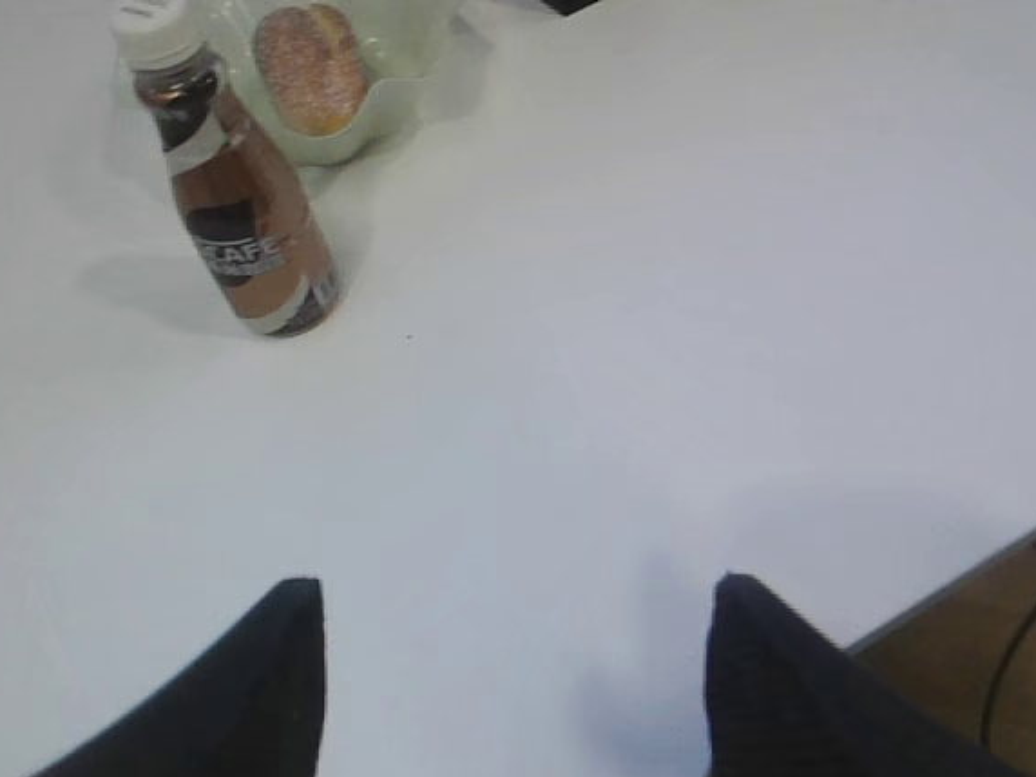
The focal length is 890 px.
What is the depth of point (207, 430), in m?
0.433
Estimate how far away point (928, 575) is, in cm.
34.0
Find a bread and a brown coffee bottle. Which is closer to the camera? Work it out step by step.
Bread: at (308, 62), depth ≈ 50.8 cm
Brown coffee bottle: at (239, 200), depth ≈ 39.3 cm
Compare the depths: 39.3 < 50.8
Answer: brown coffee bottle
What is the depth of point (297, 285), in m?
0.437
